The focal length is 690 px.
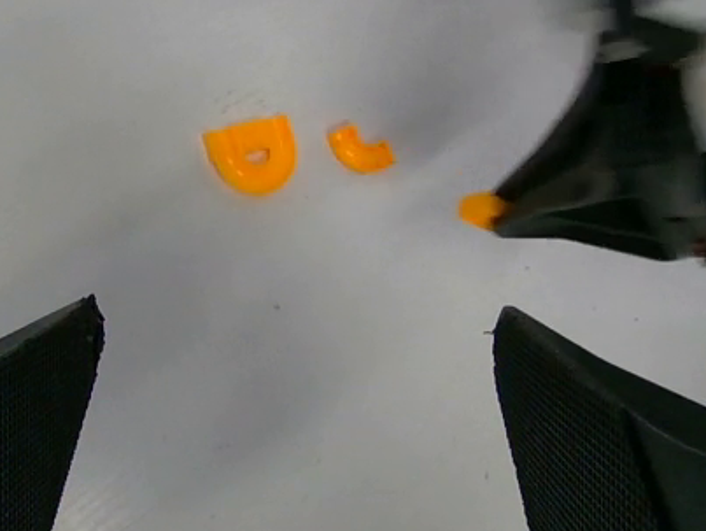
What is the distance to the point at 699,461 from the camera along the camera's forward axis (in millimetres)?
71

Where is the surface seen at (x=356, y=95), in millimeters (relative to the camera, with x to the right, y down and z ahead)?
(2, -101, 406)

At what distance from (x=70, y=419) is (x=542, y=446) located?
0.088 meters

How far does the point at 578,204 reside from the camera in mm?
262

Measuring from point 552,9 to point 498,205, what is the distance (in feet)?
0.826

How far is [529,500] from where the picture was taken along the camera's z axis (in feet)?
0.415

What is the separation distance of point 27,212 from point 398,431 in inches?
9.35

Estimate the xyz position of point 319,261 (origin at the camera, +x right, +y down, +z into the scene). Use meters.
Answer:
(-0.019, -0.002, 0.388)

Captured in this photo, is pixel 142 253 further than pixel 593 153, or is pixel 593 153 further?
pixel 142 253

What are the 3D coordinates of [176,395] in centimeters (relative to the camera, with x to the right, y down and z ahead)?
(-8.9, 6.5, 34.4)

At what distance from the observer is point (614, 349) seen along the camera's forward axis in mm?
507

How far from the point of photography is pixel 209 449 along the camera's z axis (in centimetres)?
35.1

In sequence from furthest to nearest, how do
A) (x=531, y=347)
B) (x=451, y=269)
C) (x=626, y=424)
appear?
(x=451, y=269)
(x=531, y=347)
(x=626, y=424)

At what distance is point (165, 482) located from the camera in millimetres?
339

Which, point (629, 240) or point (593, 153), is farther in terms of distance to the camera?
point (629, 240)

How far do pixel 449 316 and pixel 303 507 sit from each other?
143mm

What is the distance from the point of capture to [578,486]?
102 millimetres

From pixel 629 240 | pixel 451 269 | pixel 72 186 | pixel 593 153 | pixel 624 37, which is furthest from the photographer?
pixel 451 269

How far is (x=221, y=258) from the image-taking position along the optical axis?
359 millimetres

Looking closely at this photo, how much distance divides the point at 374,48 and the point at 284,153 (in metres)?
0.096

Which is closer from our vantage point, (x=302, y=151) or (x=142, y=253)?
(x=142, y=253)

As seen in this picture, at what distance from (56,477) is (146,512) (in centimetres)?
22.8

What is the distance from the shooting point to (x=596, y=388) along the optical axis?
3.89 inches
